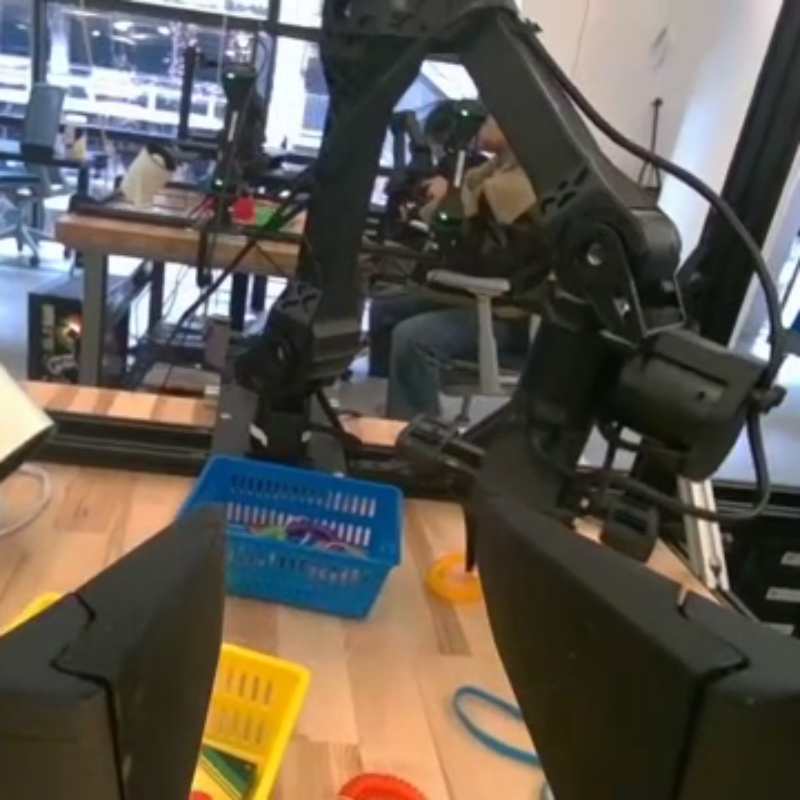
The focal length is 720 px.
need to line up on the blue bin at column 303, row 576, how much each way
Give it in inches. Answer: Left: 0.2 inches / down: 8.6 inches.
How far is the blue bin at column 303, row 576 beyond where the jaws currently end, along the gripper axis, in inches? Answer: 12.7 inches.
